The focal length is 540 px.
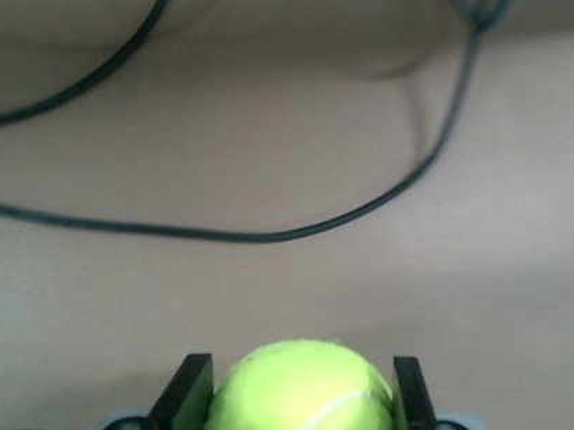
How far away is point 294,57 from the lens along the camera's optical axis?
0.28 meters

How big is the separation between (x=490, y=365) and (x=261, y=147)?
6.22 inches

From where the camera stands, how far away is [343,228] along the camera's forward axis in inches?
10.43

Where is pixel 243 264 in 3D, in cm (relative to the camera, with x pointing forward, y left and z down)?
(25.6, 2.0, 2.3)

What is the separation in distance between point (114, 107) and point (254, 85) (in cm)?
6.8

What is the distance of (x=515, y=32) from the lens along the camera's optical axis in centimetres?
29.8

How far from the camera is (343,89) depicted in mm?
278

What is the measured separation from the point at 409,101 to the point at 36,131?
0.18 m

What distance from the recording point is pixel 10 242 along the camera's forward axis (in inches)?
9.64

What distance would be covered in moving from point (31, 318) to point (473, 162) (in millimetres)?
224

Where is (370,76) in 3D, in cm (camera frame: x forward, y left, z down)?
(28.1, -4.5, -7.4)

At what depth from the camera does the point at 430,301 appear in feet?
0.87

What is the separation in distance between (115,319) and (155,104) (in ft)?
0.33

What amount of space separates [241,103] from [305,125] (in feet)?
0.11

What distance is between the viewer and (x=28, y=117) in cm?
25.4

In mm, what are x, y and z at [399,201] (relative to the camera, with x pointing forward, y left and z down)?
(271, -58, -7)

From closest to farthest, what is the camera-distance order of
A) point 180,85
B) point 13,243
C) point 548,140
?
point 13,243, point 180,85, point 548,140

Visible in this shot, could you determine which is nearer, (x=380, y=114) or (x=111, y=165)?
(x=111, y=165)

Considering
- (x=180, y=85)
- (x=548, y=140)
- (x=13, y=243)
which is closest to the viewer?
(x=13, y=243)

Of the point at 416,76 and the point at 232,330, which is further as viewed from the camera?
the point at 416,76

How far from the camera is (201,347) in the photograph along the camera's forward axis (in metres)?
0.25

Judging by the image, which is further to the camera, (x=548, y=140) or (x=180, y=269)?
(x=548, y=140)

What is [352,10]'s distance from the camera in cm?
28.6
